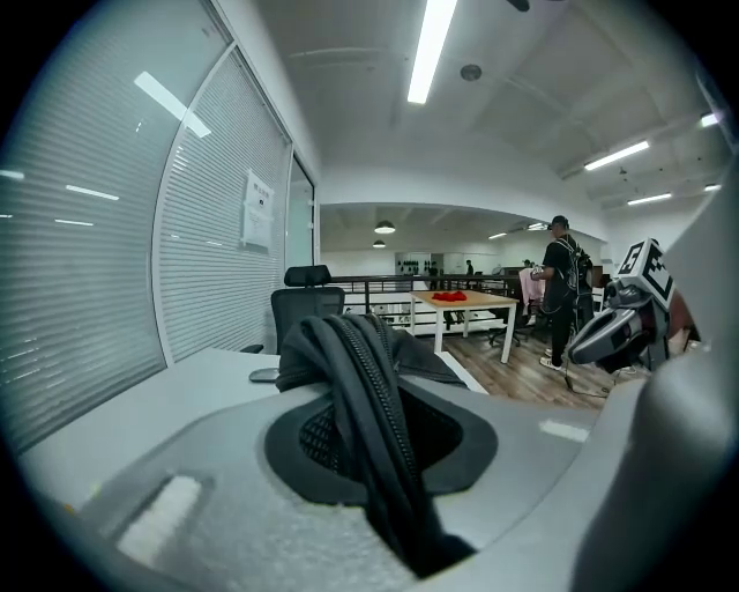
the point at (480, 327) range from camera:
2.8m
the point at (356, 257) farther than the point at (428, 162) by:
1.9m
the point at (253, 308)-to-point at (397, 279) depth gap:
1.9m
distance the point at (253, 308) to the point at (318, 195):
2.1m
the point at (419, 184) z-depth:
2.4m
